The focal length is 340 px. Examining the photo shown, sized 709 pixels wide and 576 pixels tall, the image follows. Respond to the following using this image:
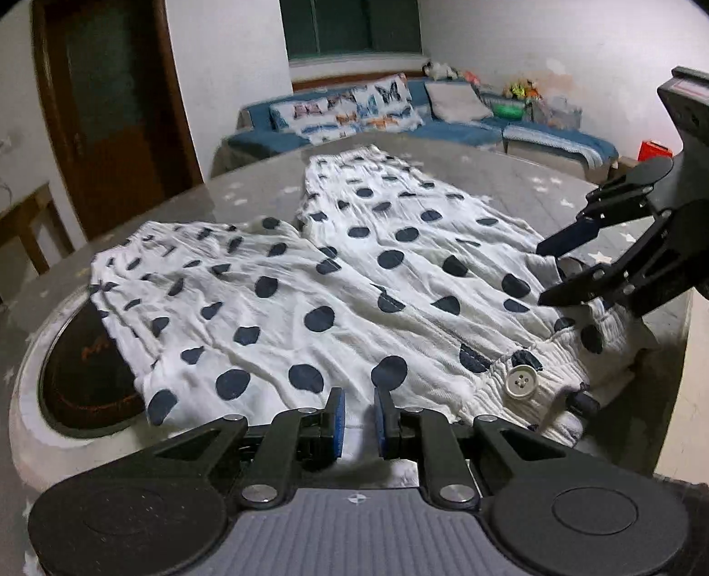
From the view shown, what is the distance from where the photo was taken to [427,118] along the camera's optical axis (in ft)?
8.34

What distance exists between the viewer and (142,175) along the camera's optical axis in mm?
1893

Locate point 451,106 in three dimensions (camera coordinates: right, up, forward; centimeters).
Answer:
(82.3, 157.4, 253.2)

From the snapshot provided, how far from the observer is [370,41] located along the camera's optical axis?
2807mm

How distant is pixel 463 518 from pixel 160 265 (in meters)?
0.34

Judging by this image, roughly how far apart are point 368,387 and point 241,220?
29.8 centimetres

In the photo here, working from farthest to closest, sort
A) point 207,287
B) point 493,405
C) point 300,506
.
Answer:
1. point 207,287
2. point 493,405
3. point 300,506

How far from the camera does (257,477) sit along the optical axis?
6.2 cm

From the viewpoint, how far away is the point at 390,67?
2.75 metres

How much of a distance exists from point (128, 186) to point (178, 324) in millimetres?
2278

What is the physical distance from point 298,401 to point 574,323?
15.9cm

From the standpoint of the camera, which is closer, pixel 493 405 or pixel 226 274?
pixel 493 405

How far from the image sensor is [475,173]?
43.5 centimetres

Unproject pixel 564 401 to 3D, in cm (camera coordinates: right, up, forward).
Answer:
(10.0, -5.2, 13.2)

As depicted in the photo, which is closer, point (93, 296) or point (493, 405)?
point (493, 405)

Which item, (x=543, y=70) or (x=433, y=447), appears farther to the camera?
(x=543, y=70)

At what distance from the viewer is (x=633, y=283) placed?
128 millimetres

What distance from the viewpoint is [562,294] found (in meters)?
0.18

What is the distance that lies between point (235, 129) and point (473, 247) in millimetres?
2199

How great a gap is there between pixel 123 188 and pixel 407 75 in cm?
268.8

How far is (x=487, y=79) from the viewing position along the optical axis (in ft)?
9.02

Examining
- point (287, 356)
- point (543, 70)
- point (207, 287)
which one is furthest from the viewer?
point (543, 70)

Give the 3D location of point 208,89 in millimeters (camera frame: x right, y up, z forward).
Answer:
(-920, 1277, 1742)
